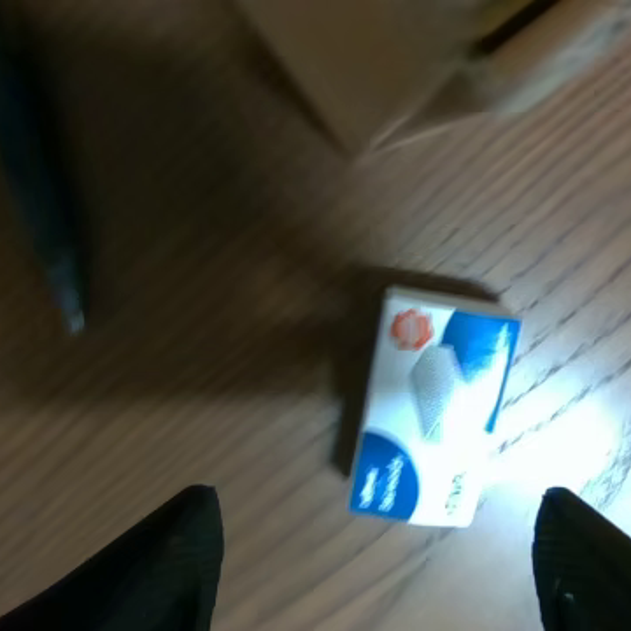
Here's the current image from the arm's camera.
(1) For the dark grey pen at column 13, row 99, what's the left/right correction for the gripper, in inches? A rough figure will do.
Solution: Should be 3 in left.
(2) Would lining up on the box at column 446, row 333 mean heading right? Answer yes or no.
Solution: Yes
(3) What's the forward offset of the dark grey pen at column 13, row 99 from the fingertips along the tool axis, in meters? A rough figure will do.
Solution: 0.05 m.
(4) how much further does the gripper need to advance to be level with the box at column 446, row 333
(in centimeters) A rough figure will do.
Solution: About 4 cm, forward only.
